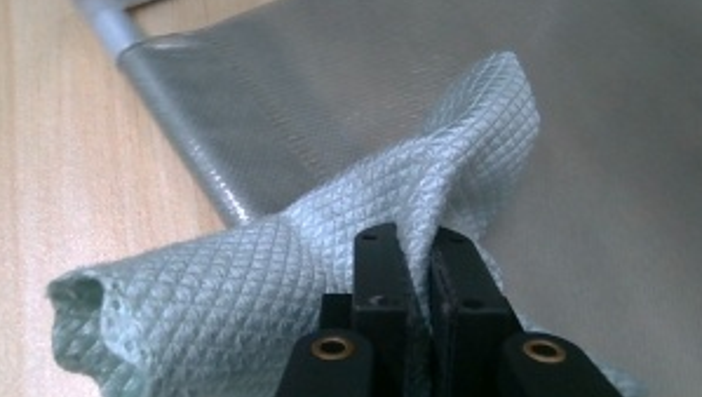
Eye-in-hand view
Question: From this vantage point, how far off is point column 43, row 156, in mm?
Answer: 135 mm

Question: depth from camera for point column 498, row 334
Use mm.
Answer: 70 mm

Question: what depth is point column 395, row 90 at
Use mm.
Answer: 155 mm

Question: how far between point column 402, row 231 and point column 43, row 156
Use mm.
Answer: 100 mm

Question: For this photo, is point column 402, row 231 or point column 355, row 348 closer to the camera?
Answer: Point column 355, row 348

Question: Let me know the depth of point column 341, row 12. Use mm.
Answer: 171 mm

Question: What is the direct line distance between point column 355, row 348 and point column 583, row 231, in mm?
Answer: 90 mm

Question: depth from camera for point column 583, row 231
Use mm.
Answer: 134 mm

